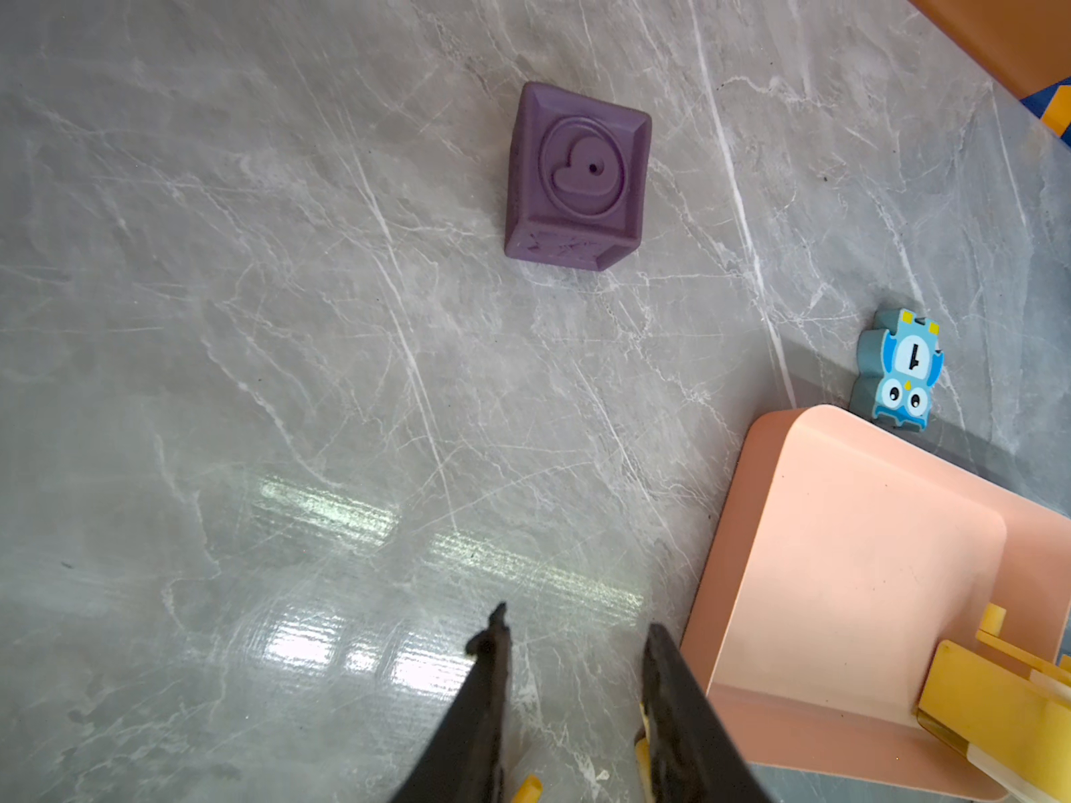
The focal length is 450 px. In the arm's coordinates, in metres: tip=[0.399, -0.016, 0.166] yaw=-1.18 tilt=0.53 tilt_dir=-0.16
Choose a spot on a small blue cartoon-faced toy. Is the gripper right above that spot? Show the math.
Small blue cartoon-faced toy: pixel (903, 371)
Going straight down, the gripper lands at: (500, 491)
Gap right in the image ≈ 0.255 m
Gap up in the image ≈ 0.060 m
Image right, in the arm's axes = (cos(yaw), sin(yaw)) = (cos(-1.18), sin(-1.18)) = (0.381, -0.925)
Image up, in the arm's axes = (-sin(yaw), cos(yaw)) = (0.925, 0.381)
Move = gap right × image right + gap up × image up = 0.255 × (0.381, -0.925) + 0.060 × (0.925, 0.381) = (0.153, -0.213) m
Goal = tip + move = (0.399, -0.016) + (0.153, -0.213) = (0.552, -0.229) m
Distance to move = √(0.153² + (-0.213)²) = 0.262 m
Lined up (within 0.02 m)? 0.262 ≥ 0.02, so no
